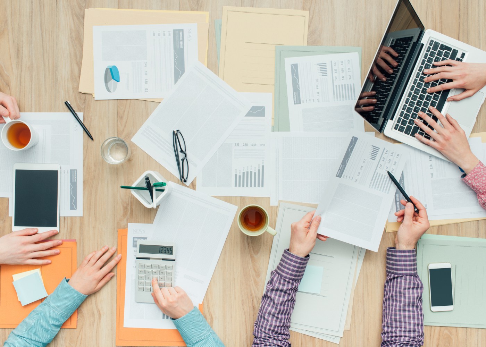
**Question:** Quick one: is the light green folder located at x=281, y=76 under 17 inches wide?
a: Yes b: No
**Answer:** a

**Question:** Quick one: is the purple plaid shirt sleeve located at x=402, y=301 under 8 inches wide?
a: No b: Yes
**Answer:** b

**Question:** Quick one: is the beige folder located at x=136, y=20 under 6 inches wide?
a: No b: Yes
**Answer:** a

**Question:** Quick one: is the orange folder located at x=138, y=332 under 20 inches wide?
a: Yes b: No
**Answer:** a

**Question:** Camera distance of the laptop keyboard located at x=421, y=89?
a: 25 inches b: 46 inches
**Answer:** b

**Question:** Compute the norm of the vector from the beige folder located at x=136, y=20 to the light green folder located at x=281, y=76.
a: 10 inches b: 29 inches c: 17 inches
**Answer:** c

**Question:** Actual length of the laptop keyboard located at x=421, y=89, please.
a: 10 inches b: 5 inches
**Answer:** a

